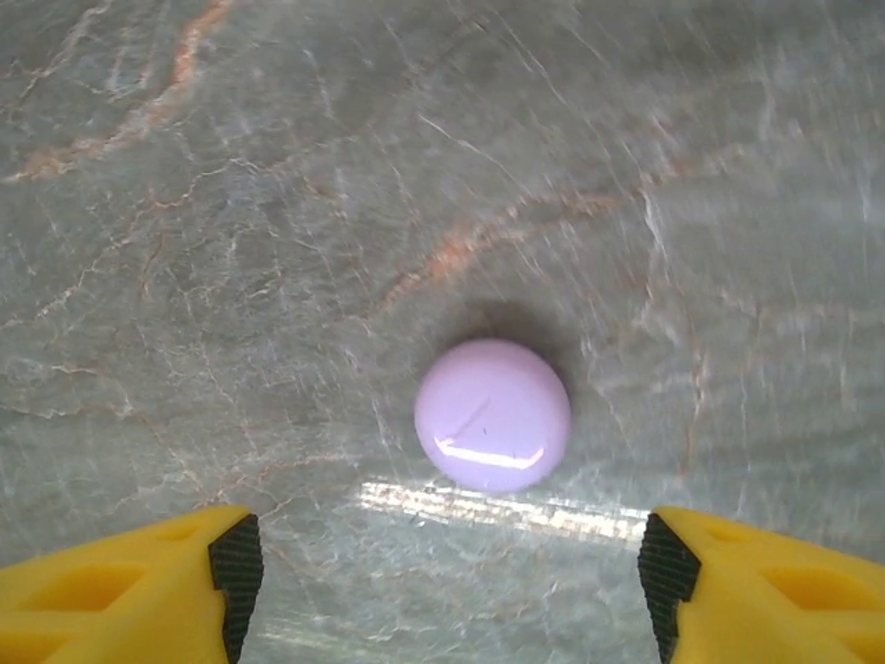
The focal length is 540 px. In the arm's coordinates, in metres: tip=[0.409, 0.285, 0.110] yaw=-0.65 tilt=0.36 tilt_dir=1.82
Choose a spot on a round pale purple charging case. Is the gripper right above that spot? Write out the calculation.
Round pale purple charging case: pixel (492, 411)
Spot straight below the gripper: (517, 395)
Offset right in the image ≈ -0.007 m
Offset up in the image ≈ -0.006 m
Image right, in the arm's axes = (cos(yaw), sin(yaw)) = (cos(-0.65), sin(-0.65)) = (0.796, -0.605)
Image up, in the arm's axes = (-sin(yaw), cos(yaw)) = (0.605, 0.796)
Move = offset right × image right + offset up × image up = -0.007 × (0.796, -0.605) + (-0.006) × (0.605, 0.796) = (-0.009, -0.001) m
Goal = tip + move = (0.409, 0.285) + (-0.009, -0.001) = (0.400, 0.284) m
Length of the move = √((-0.009)² + (-0.001)²) = 0.009 m
Lined up (within 0.02 m)? 0.009 < 0.02, so yes
